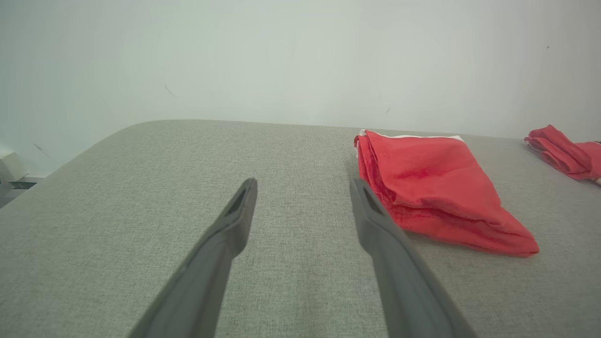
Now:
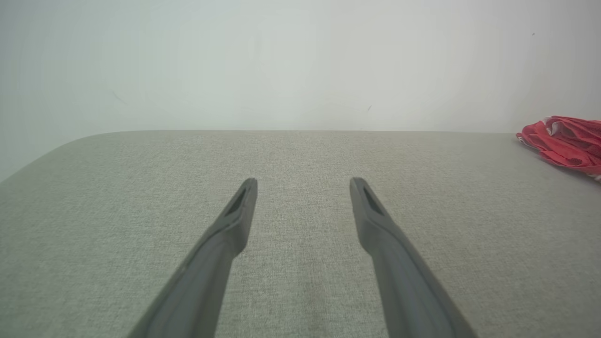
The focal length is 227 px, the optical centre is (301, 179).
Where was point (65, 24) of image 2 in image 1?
[132, 26]
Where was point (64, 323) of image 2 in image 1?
[160, 239]
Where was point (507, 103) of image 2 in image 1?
[521, 112]
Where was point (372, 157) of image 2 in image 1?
hidden
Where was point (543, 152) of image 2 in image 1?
[544, 153]
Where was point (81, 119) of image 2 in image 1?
[136, 108]
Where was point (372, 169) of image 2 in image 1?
hidden
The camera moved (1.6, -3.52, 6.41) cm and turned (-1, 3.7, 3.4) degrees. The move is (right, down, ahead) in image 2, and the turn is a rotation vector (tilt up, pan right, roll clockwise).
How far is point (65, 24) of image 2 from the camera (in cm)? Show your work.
Match in image 1: (132, 26)
Lens distortion: too large to triangulate
Depth ≈ 40.2 cm
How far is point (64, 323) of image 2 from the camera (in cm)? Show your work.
Match in image 1: (160, 239)
Lens distortion: too large to triangulate
Depth ≈ 13.8 cm
